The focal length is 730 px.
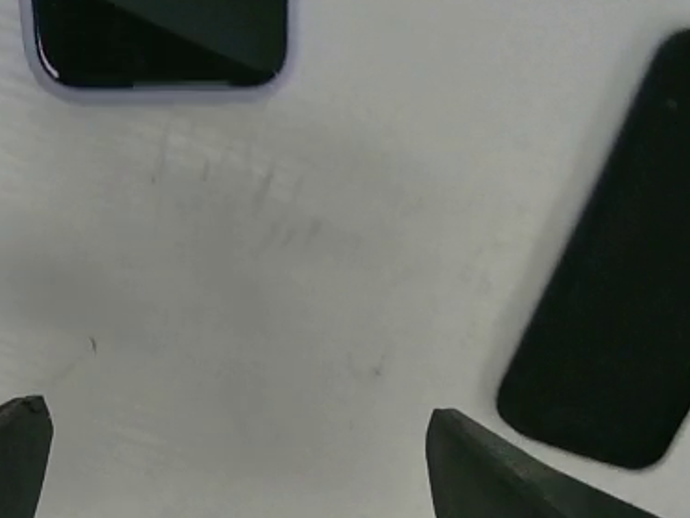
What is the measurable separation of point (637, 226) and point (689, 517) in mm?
131

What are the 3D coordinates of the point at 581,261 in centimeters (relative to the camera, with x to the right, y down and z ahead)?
(8.2, 0.2, 26.5)

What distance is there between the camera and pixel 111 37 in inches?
7.96

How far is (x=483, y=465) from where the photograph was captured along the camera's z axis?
114 mm

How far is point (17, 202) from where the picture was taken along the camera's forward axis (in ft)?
0.67

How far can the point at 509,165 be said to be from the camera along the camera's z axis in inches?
9.98

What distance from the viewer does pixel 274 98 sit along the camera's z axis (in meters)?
0.23

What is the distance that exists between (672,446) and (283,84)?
8.20 inches

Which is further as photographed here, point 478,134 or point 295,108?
point 478,134

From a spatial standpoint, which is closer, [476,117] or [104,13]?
[104,13]

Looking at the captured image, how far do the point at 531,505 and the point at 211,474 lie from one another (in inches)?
6.51

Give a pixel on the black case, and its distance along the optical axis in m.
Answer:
(670, 246), 0.276 m

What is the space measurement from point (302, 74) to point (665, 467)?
8.29 inches

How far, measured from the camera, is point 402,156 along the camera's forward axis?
241 mm

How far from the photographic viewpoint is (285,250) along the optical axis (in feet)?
0.77

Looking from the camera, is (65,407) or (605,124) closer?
(65,407)

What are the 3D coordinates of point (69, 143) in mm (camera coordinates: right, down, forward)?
(-80, -34, 207)

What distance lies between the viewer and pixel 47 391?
0.22 metres
